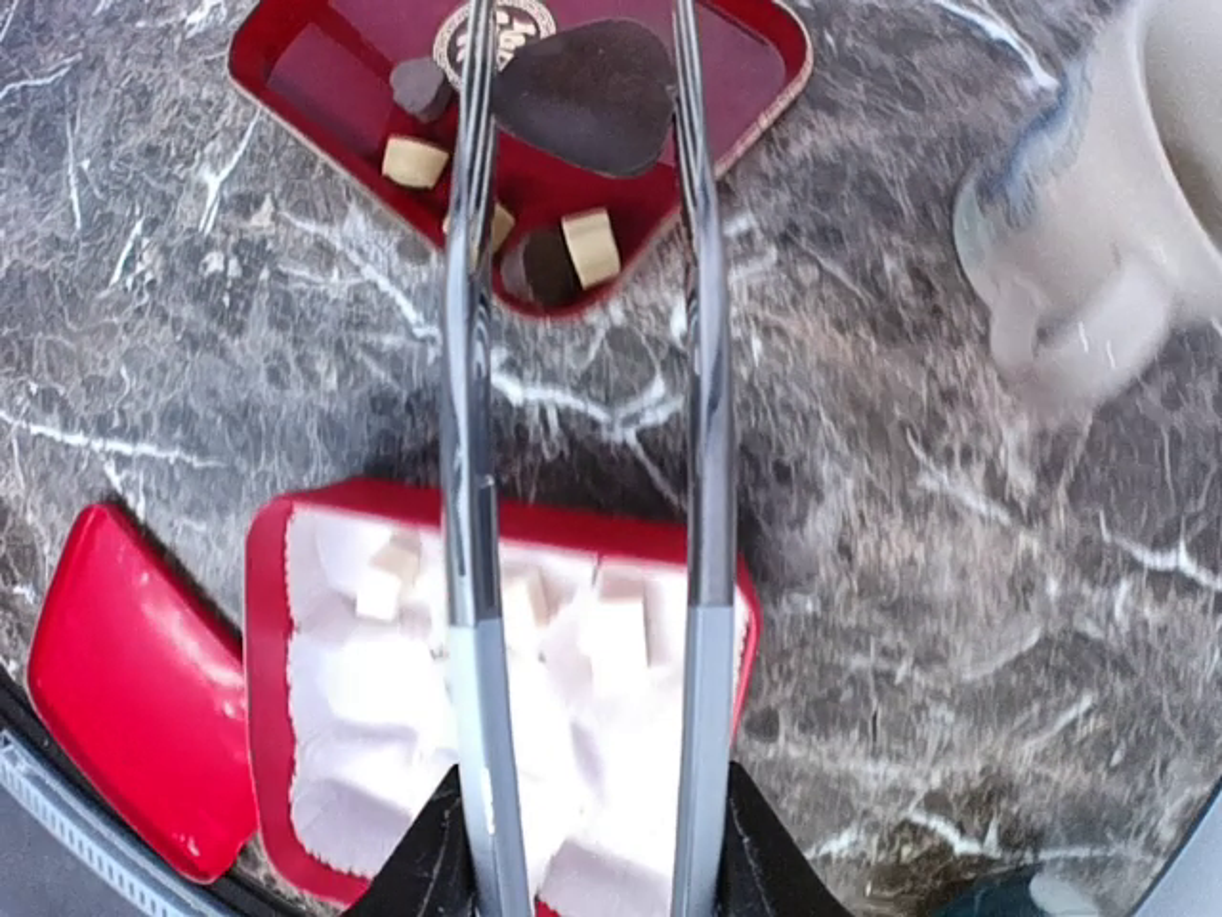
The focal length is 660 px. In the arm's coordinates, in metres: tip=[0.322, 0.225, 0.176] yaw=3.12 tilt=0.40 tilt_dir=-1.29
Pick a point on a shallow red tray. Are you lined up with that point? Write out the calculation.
Shallow red tray: at (652, 543)
Where the gripper would land: (647, 572)
Error right in the picture ≈ 0.003 m
Error up in the picture ≈ 0.017 m
Picture right, in the arm's axes = (cos(yaw), sin(yaw)) = (cos(3.12), sin(3.12)) = (-1.000, 0.022)
Picture up, in the arm's axes = (-sin(yaw), cos(yaw)) = (-0.022, -1.000)
Move = error right * picture right + error up * picture up = 0.003 * (-1.000, 0.022) + 0.017 * (-0.022, -1.000) = (-0.003, -0.017) m
Goal = tip + move = (0.322, 0.225) + (-0.003, -0.017) = (0.319, 0.208) m
Length of the move = sqrt((-0.003)^2 + (-0.017)^2) = 0.017 m
Lined up (within 0.02 m)? 0.017 < 0.02, so yes
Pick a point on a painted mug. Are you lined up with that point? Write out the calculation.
Painted mug: at (1089, 234)
Where the gripper would land: (647, 572)
Error right in the picture ≈ 0.121 m
Error up in the picture ≈ 0.107 m
Picture right, in the arm's axes = (cos(yaw), sin(yaw)) = (cos(3.12), sin(3.12)) = (-1.000, 0.022)
Picture up, in the arm's axes = (-sin(yaw), cos(yaw)) = (-0.022, -1.000)
Move = error right * picture right + error up * picture up = 0.121 * (-1.000, 0.022) + 0.107 * (-0.022, -1.000) = (-0.123, -0.104) m
Goal = tip + move = (0.322, 0.225) + (-0.123, -0.104) = (0.199, 0.121) m
Length of the move = sqrt((-0.123)^2 + (-0.104)^2) = 0.161 m
Lined up (within 0.02 m)? 0.161 >= 0.02, so no
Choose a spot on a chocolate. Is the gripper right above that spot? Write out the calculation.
Chocolate: at (422, 86)
Where the gripper would land: (647, 572)
Error right in the picture ≈ -0.088 m
Error up in the picture ≈ 0.196 m
Picture right, in the arm's axes = (cos(yaw), sin(yaw)) = (cos(3.12), sin(3.12)) = (-1.000, 0.022)
Picture up, in the arm's axes = (-sin(yaw), cos(yaw)) = (-0.022, -1.000)
Move = error right * picture right + error up * picture up = -0.088 * (-1.000, 0.022) + 0.196 * (-0.022, -1.000) = (0.084, -0.198) m
Goal = tip + move = (0.322, 0.225) + (0.084, -0.198) = (0.406, 0.027) m
Length of the move = sqrt(0.084^2 + (-0.198)^2) = 0.215 m
Lined up (within 0.02 m)? 0.215 >= 0.02, so no
